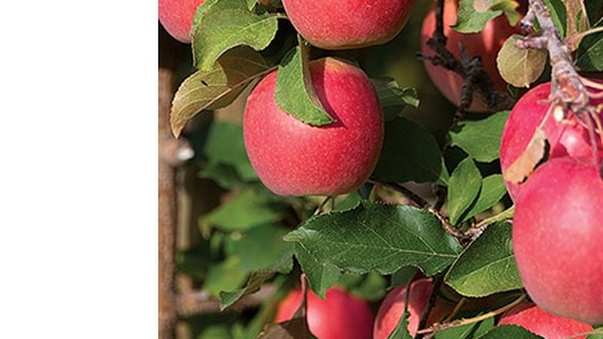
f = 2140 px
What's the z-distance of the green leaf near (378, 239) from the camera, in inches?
Its depth is about 43.7 inches.

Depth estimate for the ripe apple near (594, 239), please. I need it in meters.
0.938 meters or so.

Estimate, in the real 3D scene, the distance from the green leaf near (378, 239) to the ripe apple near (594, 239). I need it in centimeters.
19.9 centimeters

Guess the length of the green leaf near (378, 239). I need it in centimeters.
Estimated 8.9 centimeters.

